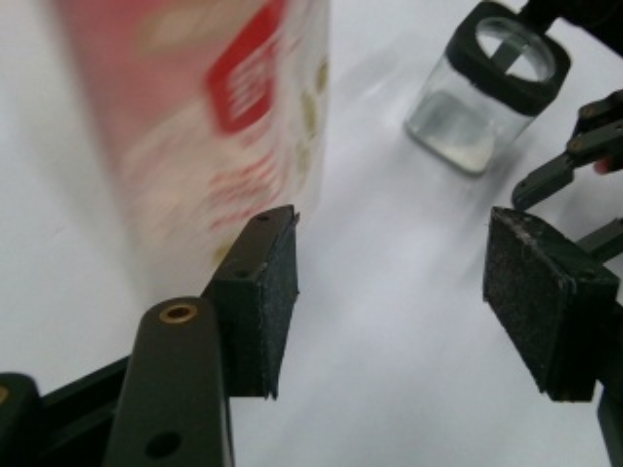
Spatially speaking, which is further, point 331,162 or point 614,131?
point 331,162

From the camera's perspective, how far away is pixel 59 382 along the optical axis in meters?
0.193

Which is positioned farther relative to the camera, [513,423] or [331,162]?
[331,162]

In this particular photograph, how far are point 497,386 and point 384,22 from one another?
307 mm

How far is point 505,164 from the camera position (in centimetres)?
32.1

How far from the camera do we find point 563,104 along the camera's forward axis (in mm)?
374

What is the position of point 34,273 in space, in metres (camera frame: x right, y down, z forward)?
(-0.130, 0.019, 0.211)

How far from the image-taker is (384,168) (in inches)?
11.50

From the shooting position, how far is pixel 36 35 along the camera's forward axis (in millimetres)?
275

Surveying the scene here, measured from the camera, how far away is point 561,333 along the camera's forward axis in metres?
0.069

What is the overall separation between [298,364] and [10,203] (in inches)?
6.51

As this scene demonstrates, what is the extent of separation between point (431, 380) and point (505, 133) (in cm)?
16.3

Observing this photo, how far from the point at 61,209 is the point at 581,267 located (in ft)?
0.776

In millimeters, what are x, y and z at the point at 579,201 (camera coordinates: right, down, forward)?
(217, -26, 323)

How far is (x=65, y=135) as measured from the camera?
0.248 m

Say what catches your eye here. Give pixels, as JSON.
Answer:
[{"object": "pouch", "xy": [219, 125]}]

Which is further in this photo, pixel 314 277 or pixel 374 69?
pixel 374 69

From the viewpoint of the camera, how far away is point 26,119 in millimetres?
247
